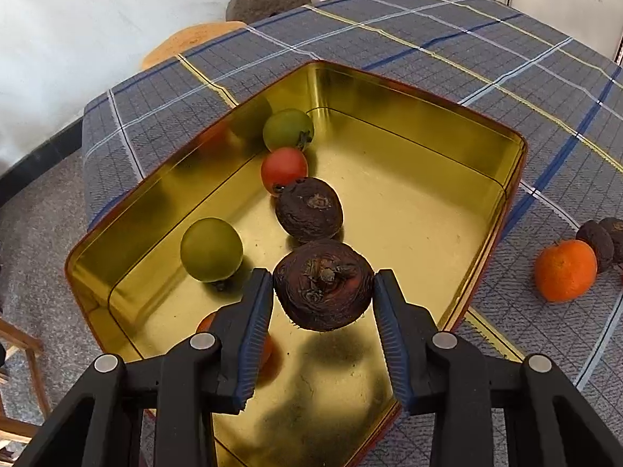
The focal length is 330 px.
Q: gripper aperture needed for the dark brown wrinkled fruit at (322,283)? Give it in cm. Format: JSON
A: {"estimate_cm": 3.4}
Q: Which of the two, the grey plaid cloth or the dark brown wrinkled fruit at (322,283), is further from the camera? Format: JSON
A: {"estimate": "grey plaid cloth"}
